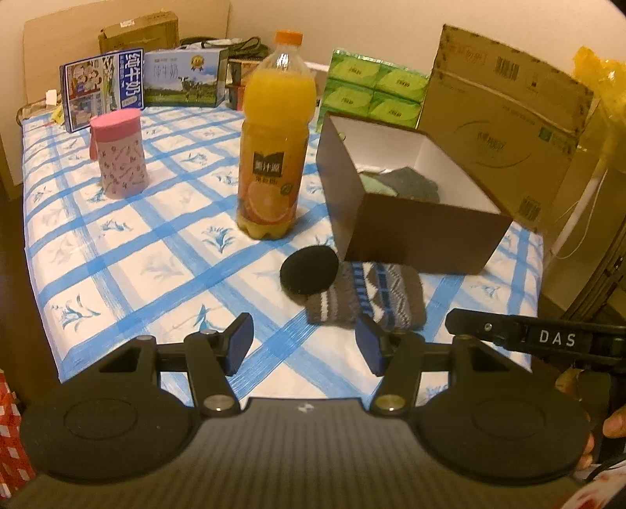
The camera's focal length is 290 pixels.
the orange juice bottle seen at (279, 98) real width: 80 millimetres
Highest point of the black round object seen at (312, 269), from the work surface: 26 millimetres
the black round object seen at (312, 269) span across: 68 millimetres
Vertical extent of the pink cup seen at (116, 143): 131 millimetres
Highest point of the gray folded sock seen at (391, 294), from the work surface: 26 millimetres
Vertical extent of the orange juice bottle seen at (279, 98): 252 millimetres
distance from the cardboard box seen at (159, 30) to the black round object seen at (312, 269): 1539 millimetres
